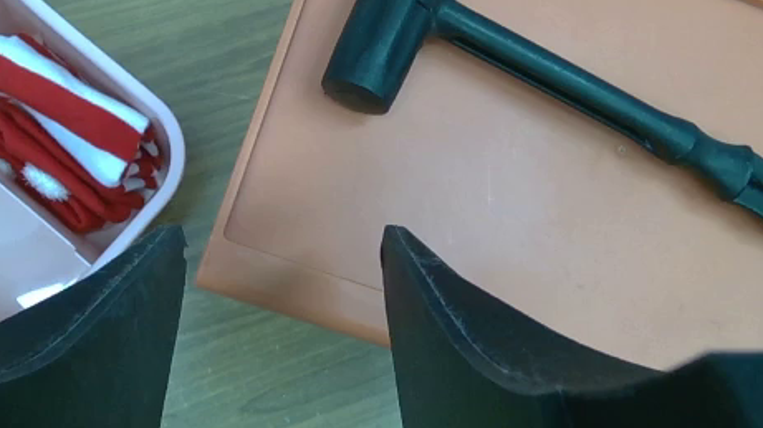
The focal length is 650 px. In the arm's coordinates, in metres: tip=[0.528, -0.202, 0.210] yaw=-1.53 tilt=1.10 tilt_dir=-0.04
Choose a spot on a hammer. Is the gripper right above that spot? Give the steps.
Hammer: at (407, 7)
Spot straight below the gripper: (265, 253)
Gap right in the picture: about 0.037 m
Gap up in the picture: about 0.067 m
Picture right, in the arm's axes = (cos(yaw), sin(yaw)) = (cos(-1.53), sin(-1.53)) = (0.041, -0.999)
Picture up, in the arm's axes = (-sin(yaw), cos(yaw)) = (0.999, 0.041)
Move = gap right * picture right + gap up * picture up = 0.037 * (0.041, -0.999) + 0.067 * (0.999, 0.041) = (0.068, -0.034) m
Goal = tip + move = (0.528, -0.202) + (0.068, -0.034) = (0.596, -0.236) m
Distance to move = sqrt(0.068^2 + (-0.034)^2) = 0.076 m
Lined up (within 0.02 m)? 0.076 >= 0.02, so no
